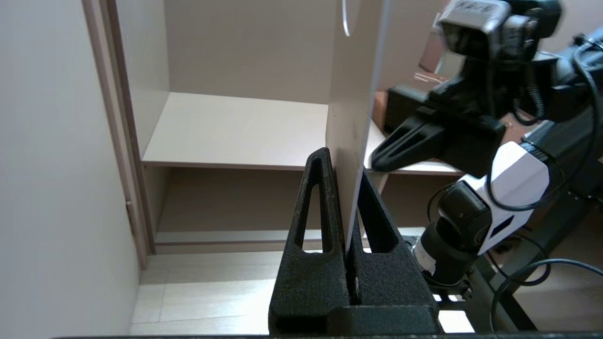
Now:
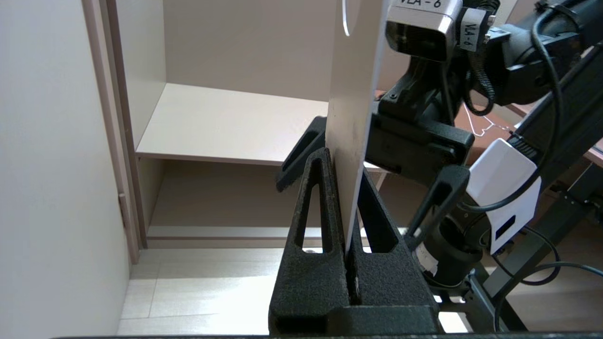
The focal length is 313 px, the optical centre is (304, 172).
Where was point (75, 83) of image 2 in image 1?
[81, 98]
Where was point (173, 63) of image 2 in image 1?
[176, 72]
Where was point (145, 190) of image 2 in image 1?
[152, 197]
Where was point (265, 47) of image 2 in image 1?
[265, 53]
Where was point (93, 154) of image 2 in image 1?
[101, 165]
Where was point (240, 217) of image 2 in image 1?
[246, 221]
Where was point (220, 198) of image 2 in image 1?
[226, 203]
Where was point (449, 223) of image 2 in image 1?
[445, 223]
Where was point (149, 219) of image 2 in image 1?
[157, 225]
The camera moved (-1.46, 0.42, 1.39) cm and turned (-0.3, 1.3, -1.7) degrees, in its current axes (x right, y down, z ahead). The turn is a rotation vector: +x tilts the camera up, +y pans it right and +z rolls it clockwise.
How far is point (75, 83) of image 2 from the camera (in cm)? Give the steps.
Same point in image 1: (81, 98)
Lens distortion: small
Without the rotation = (81, 98) rotated by (0.3, -1.3, 1.7) degrees = (72, 88)
Shift in y = 88 − 83 = 5 px, too small to triangulate
Estimated depth ≈ 54.5 cm
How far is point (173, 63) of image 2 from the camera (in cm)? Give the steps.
Same point in image 1: (176, 72)
Lens distortion: small
Without the rotation = (176, 72) rotated by (0.3, -1.3, 1.7) degrees = (170, 65)
Shift in x = 170 − 173 = -3 px, too small to triangulate
Estimated depth ≈ 117.3 cm
